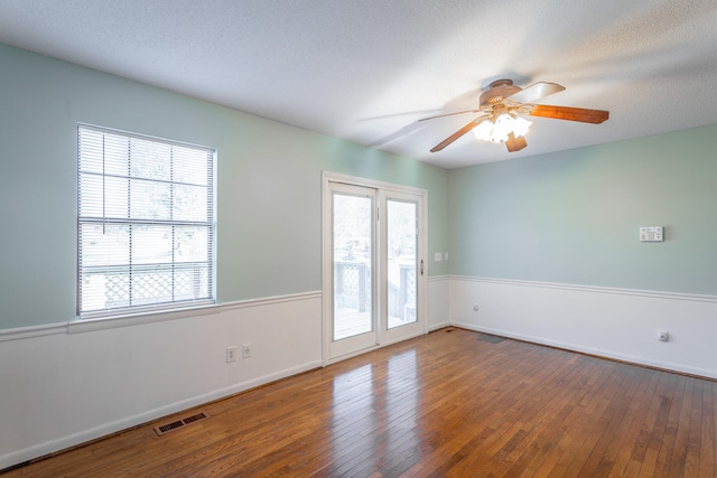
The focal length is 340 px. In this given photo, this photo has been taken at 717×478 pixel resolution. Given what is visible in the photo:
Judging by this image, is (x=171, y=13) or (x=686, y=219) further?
(x=686, y=219)

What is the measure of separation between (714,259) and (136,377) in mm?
5405

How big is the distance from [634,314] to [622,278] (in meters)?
0.41

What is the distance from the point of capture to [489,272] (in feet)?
16.7

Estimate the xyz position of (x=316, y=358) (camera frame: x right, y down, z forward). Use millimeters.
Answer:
(-459, 1308, 3670)

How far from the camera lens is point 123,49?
2143mm

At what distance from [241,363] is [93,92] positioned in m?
2.43

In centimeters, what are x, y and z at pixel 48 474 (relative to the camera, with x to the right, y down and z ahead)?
(-185, 141, 201)

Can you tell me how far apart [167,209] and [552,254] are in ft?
14.8

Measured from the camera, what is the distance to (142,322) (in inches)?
101

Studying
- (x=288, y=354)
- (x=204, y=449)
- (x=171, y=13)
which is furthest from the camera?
(x=288, y=354)

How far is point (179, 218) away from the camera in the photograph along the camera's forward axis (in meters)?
2.80

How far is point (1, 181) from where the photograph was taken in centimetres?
207

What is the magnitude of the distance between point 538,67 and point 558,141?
6.61ft

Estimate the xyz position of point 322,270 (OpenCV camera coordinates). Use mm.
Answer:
(-406, 350, 3754)

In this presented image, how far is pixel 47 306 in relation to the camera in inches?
87.5

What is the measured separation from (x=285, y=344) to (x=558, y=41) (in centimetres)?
329

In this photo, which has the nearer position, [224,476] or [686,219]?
[224,476]

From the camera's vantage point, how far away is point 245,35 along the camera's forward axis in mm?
1979

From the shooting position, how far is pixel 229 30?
6.36 feet

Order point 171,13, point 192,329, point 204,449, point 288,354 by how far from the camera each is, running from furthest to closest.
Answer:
1. point 288,354
2. point 192,329
3. point 204,449
4. point 171,13

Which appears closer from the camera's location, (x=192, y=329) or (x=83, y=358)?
(x=83, y=358)

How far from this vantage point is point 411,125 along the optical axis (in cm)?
345
